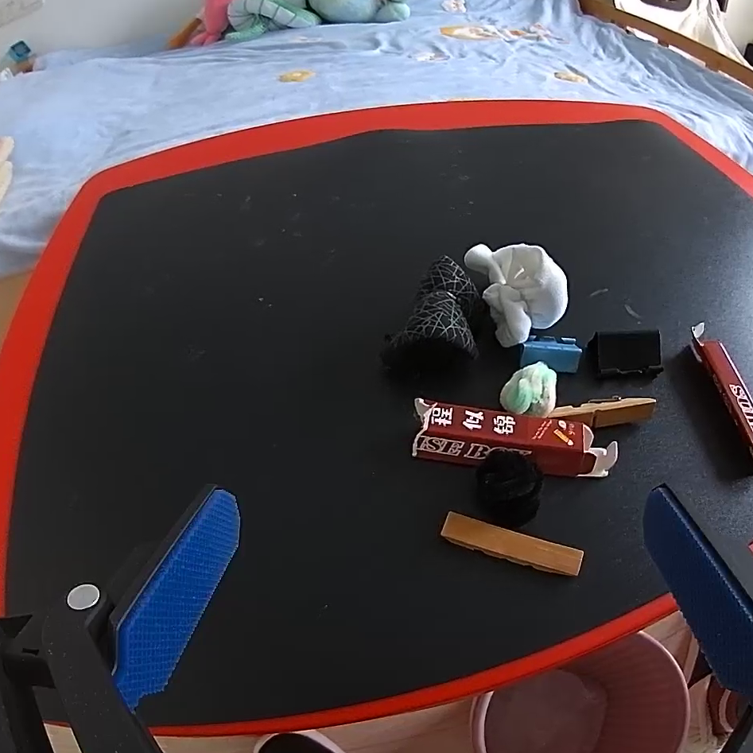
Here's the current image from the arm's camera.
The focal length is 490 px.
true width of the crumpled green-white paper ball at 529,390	0.025 m
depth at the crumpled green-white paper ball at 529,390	0.225 m
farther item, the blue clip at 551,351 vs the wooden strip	the blue clip
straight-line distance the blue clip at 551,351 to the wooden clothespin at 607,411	0.044 m
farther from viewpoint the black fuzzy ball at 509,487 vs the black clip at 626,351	the black clip
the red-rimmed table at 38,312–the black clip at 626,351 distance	0.402 m
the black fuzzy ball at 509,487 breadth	0.028 m
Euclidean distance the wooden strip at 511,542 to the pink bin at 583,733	0.488 m
